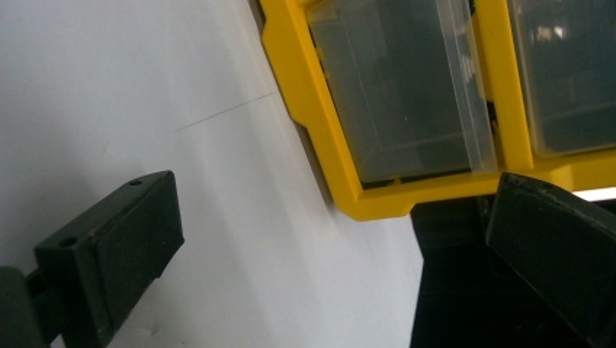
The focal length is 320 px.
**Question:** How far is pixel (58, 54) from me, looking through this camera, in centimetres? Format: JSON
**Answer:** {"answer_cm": 9.1}

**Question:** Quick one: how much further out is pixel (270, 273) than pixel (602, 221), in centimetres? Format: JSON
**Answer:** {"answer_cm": 9.1}

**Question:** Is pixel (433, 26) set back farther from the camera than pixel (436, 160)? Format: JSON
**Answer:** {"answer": false}

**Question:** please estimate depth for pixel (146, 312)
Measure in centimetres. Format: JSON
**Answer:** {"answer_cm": 10.0}

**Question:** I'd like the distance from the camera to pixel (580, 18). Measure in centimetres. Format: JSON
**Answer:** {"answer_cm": 13.6}

